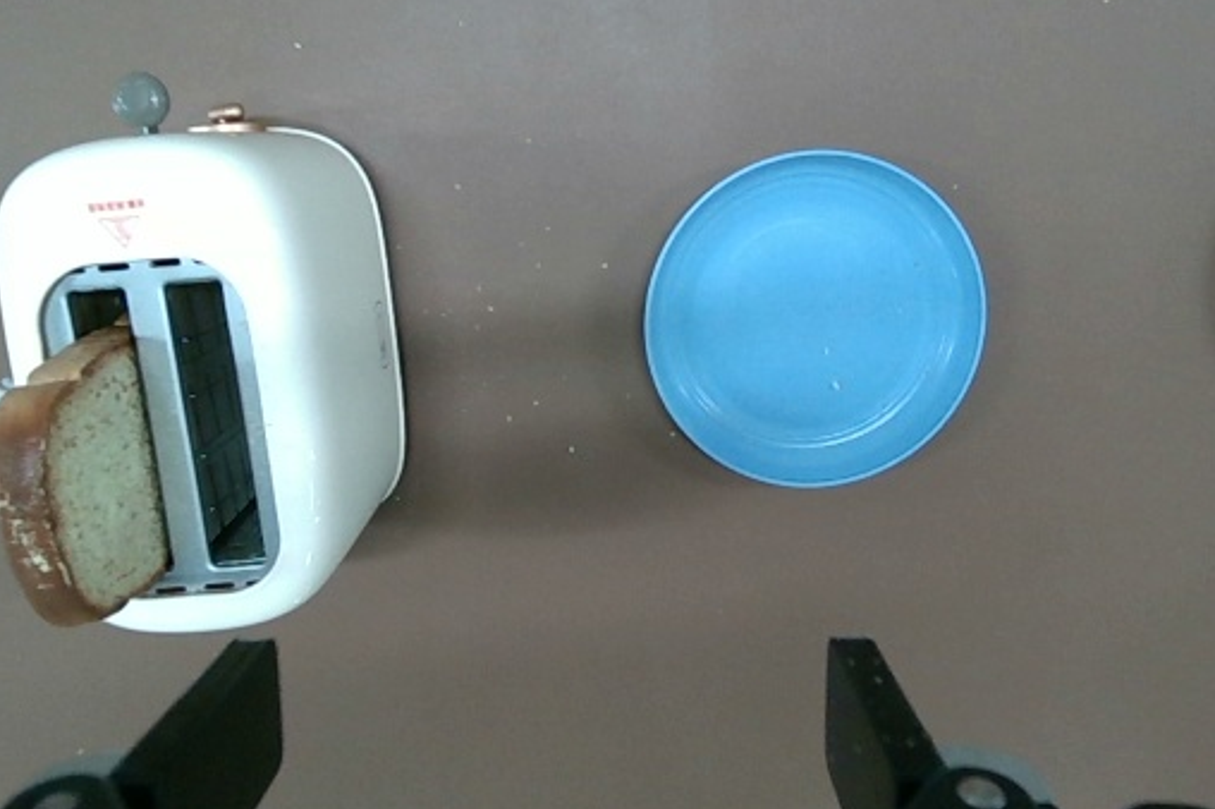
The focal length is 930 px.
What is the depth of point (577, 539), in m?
0.582
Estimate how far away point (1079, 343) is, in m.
0.564
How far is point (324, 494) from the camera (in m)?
0.417
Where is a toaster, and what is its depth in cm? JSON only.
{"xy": [228, 235], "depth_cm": 38.6}
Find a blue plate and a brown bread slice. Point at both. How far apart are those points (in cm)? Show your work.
Blue plate: pixel (816, 286), depth ≈ 54.9 cm
Brown bread slice: pixel (72, 458), depth ≈ 34.7 cm
Offset across the image ≈ 33.1 cm
Depth offset = 54.9 - 34.7 = 20.2 cm
Straight-line distance = √(offset across the image² + depth offset²) = √(33.1² + 20.2²) = 38.8 cm
